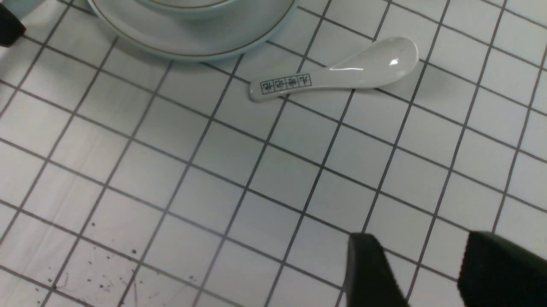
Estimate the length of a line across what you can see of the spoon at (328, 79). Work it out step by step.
True span ≈ 12.5 cm
Edges: (265, 100), (418, 51)
Span in the image = sqrt((418 - 265)^2 + (100 - 51)^2) = 161 px
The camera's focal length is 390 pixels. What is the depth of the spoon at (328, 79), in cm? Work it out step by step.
Distance = focal length * true span / span in the image = 390 * 12.5 / 161 = 30.3 cm
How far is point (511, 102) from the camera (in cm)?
33.3
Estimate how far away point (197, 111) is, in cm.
30.8
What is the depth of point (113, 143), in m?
0.298
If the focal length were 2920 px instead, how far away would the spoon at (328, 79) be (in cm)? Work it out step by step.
Distance = focal length * true span / span in the image = 2920 * 12.5 / 161 = 226.7 cm
